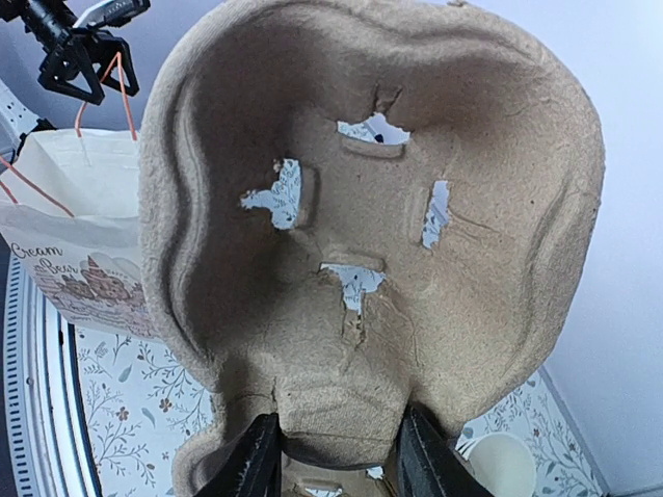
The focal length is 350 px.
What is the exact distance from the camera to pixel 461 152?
96mm

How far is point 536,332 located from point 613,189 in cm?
48.4

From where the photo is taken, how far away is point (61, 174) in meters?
0.34

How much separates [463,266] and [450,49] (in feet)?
0.20

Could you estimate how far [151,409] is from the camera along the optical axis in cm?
39.4

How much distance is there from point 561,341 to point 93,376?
0.75 meters

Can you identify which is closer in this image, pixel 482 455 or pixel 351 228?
pixel 351 228

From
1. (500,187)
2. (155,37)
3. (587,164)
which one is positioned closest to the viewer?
(587,164)

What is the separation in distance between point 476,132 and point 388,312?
59 millimetres

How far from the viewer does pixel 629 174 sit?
0.36 metres

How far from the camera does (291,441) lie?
0.09 metres

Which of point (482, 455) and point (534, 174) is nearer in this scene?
point (534, 174)

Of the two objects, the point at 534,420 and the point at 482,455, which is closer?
the point at 482,455

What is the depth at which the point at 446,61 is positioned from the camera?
0.211 feet

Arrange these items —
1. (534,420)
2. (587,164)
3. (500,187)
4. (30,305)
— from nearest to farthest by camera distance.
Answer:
(587,164), (500,187), (30,305), (534,420)

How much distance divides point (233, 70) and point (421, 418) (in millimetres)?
95

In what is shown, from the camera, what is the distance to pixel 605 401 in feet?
1.43

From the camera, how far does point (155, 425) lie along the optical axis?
0.38m

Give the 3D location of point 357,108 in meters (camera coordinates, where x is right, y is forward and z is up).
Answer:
(0.007, 0.089, 0.037)

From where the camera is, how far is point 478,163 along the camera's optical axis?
0.09m

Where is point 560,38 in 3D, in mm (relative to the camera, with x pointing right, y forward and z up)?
(347, 393, 317)

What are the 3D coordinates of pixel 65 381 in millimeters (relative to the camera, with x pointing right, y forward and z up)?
(-374, 378, -187)

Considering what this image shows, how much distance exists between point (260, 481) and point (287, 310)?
51mm
